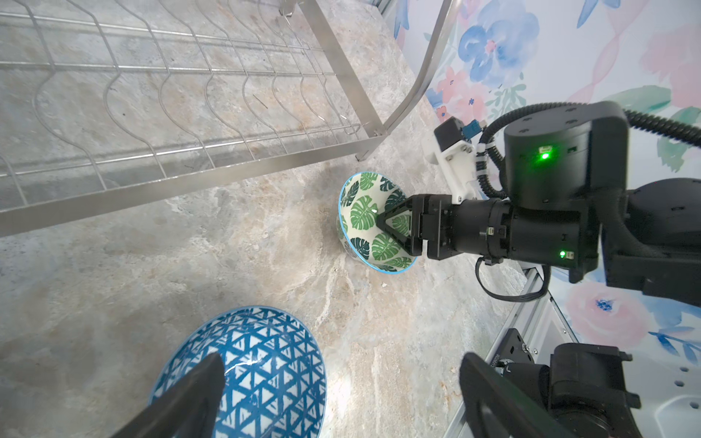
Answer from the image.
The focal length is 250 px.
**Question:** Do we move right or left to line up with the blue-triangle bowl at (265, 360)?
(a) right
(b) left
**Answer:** (b)

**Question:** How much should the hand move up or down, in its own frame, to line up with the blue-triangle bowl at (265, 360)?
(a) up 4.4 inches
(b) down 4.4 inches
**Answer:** (b)

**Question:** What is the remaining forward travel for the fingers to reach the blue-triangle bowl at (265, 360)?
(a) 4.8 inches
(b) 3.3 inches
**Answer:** (b)

